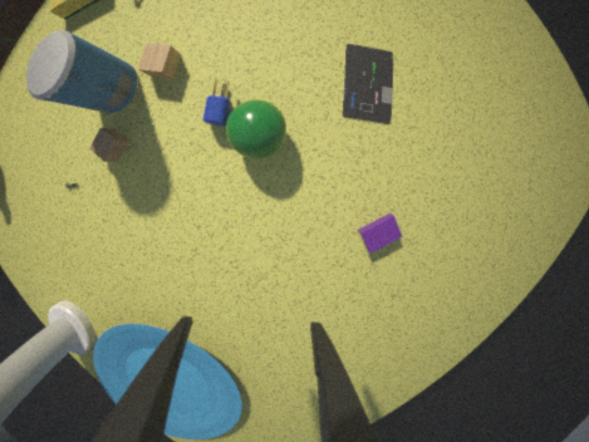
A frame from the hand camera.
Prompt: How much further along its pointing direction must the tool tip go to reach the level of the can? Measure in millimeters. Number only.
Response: 118

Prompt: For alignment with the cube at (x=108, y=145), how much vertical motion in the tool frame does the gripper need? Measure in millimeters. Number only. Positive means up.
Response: 60

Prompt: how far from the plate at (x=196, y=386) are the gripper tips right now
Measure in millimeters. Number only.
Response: 302

